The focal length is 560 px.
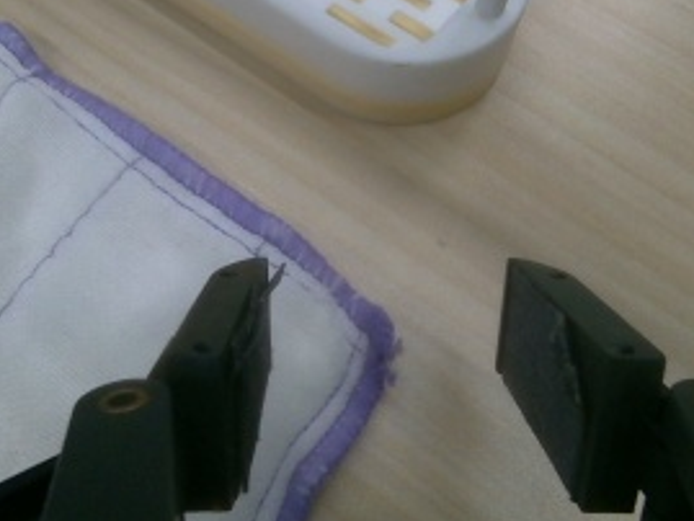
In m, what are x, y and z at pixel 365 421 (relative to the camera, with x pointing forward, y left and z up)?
(0.129, -0.004, -0.037)

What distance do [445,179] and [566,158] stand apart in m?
0.034

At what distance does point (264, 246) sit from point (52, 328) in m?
0.056

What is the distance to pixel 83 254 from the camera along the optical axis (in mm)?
143

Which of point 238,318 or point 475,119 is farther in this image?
point 475,119

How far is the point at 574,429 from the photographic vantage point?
0.251 feet

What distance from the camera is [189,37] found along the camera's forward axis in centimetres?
16.9

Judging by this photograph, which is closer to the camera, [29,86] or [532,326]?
[532,326]

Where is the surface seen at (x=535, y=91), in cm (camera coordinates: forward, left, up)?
(16.3, -5.4, 4.9)

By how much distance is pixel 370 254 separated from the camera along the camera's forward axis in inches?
5.67

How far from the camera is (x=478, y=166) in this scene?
15.4cm

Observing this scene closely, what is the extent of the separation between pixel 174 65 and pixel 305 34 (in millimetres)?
47

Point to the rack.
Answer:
[357, 21]

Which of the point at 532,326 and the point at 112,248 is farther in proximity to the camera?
the point at 112,248

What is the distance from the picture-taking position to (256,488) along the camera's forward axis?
0.405 ft

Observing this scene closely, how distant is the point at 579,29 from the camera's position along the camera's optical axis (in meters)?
0.171

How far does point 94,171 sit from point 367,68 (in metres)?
0.079

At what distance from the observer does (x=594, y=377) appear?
72 millimetres
